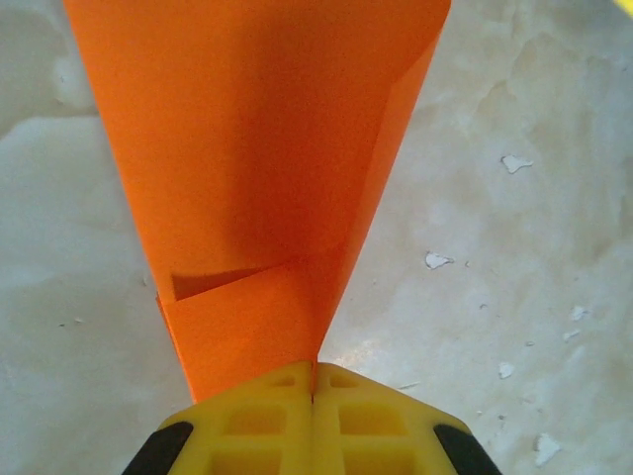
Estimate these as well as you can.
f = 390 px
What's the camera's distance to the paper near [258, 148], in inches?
Its depth is about 4.0 in.
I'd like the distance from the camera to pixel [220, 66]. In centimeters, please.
Close to 9.5 cm.
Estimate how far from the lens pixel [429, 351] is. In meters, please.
Looks like 0.131 m.
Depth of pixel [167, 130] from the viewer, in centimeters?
I'd estimate 9.1 cm.
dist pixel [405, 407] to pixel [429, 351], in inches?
About 2.6 in.
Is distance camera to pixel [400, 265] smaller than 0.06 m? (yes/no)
no
